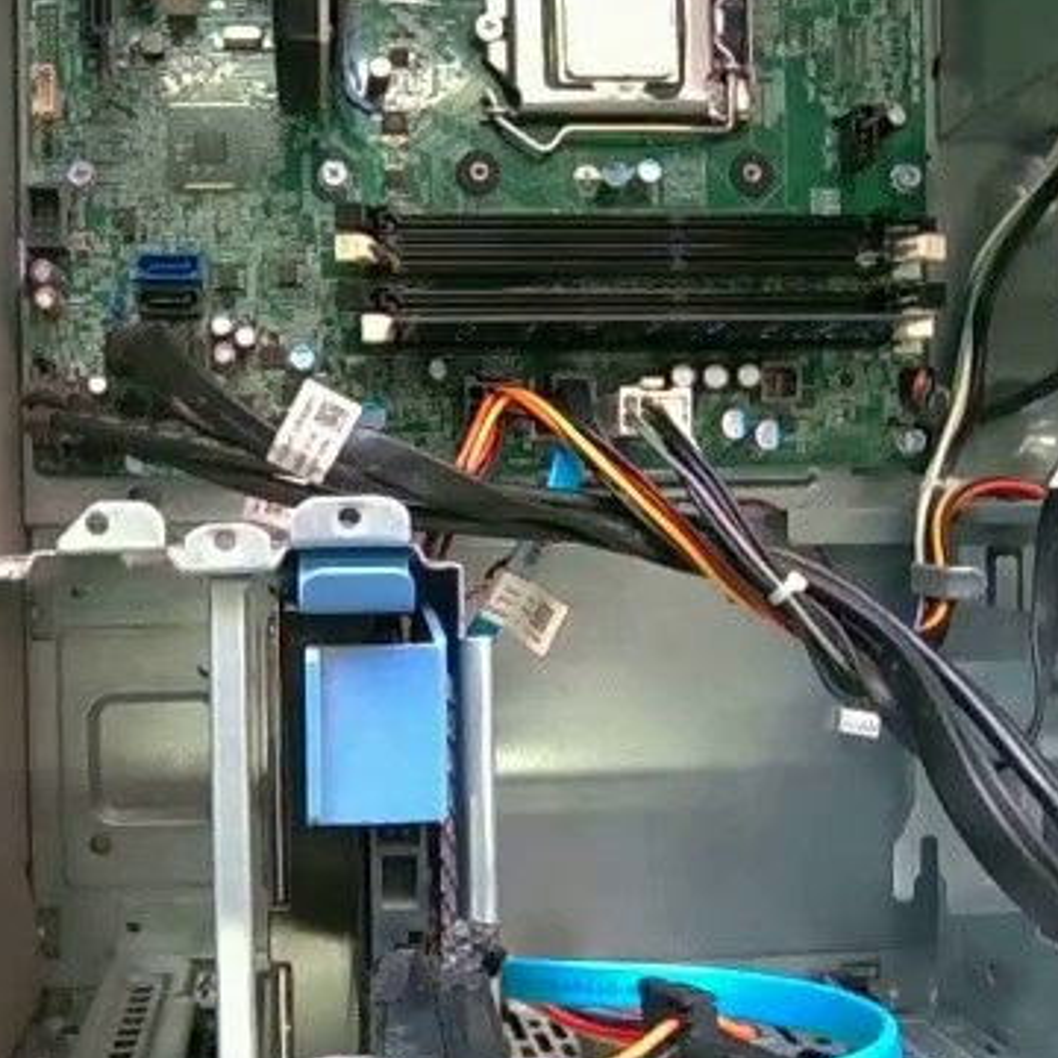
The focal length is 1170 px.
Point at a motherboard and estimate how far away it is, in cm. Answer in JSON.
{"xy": [424, 119], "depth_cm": 31.1}
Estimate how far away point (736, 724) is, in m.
0.337
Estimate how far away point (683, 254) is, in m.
0.308
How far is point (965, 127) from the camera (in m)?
0.322
